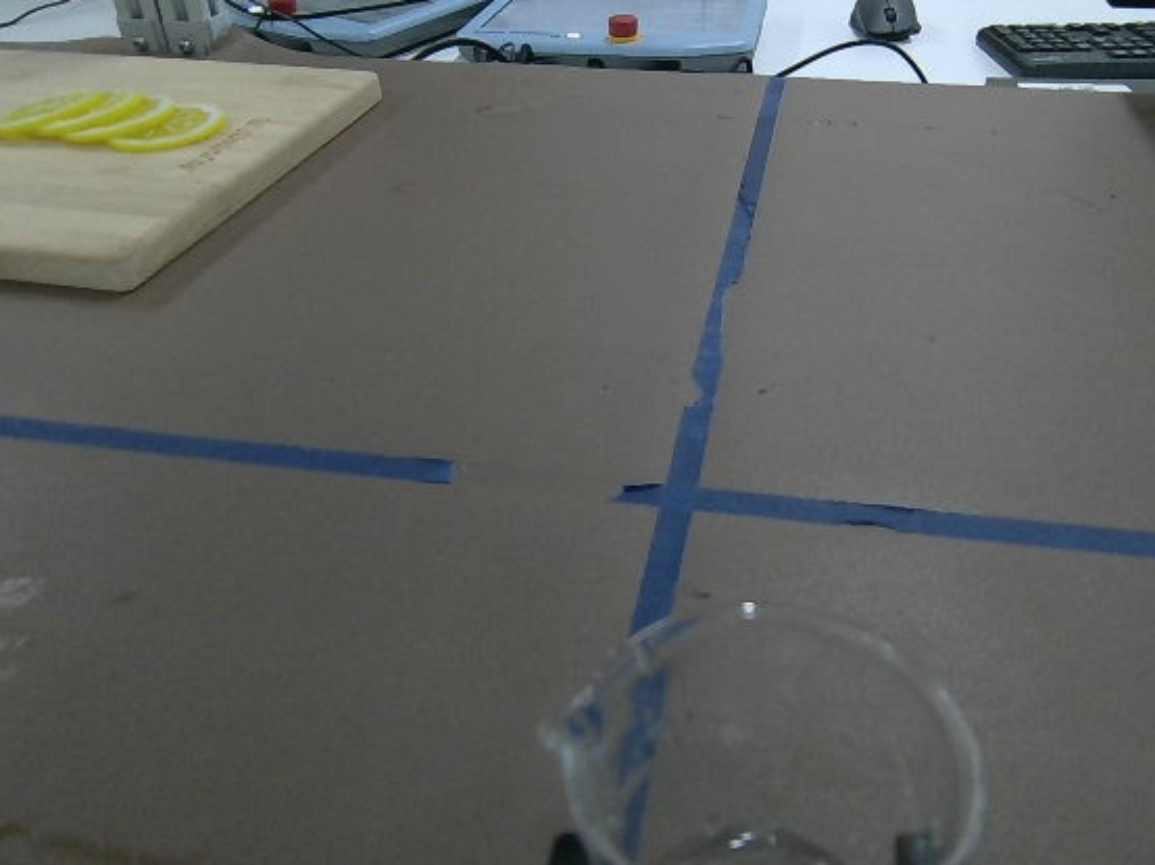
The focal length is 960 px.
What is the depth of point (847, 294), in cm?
39.1
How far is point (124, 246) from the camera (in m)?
0.389
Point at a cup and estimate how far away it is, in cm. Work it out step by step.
Location: (747, 734)
Edge pixels: (541, 733), (970, 733)
Span in pixels = 970 - 541 = 429 px
True span ≈ 9.9 cm
Distance from the camera = focal length * true span / span in pixels = 960 * 9.9 / 429 = 22.2 cm
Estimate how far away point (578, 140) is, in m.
0.529
